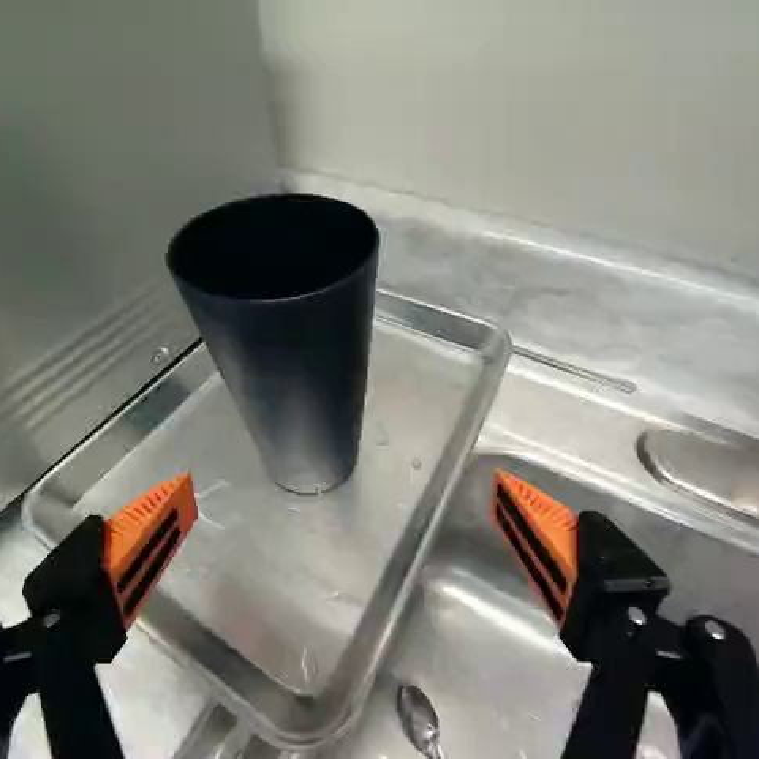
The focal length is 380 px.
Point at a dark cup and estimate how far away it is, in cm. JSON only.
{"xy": [274, 269], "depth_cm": 20.2}
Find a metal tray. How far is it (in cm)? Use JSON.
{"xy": [279, 601], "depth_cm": 22.1}
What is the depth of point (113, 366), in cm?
26.0
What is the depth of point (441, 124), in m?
0.296
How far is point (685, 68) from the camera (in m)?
0.212
